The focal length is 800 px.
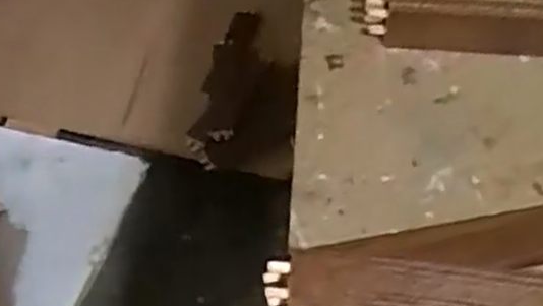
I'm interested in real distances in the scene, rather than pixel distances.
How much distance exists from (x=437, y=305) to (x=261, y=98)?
0.973 m

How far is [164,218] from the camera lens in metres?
1.542

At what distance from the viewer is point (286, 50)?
1.618m

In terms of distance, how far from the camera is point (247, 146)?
152.2 centimetres

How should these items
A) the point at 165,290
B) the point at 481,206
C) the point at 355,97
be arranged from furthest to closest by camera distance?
the point at 165,290 > the point at 355,97 > the point at 481,206

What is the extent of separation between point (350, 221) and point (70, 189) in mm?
967

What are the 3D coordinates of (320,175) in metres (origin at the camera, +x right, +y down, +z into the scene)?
(0.042, 0.019, 0.680)

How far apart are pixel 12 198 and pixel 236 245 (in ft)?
1.455

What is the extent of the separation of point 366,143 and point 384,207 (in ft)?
0.217

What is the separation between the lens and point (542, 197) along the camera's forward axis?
2.207 ft

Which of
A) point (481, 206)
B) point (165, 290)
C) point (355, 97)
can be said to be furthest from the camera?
point (165, 290)

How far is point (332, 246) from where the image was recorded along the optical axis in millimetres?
646

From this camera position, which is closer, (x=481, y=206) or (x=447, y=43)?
(x=481, y=206)

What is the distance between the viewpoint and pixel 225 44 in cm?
163.4

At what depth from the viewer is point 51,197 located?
4.961 feet

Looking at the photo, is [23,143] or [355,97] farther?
[23,143]

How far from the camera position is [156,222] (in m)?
1.550

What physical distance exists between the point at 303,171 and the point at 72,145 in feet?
3.246

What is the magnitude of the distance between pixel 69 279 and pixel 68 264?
26mm

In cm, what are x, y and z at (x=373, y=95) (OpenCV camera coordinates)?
(9.3, -5.3, 73.5)

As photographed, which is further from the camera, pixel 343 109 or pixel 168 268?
pixel 168 268

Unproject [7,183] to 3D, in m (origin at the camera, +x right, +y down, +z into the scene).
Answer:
(-0.520, 0.060, 1.565)

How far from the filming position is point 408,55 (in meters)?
0.757
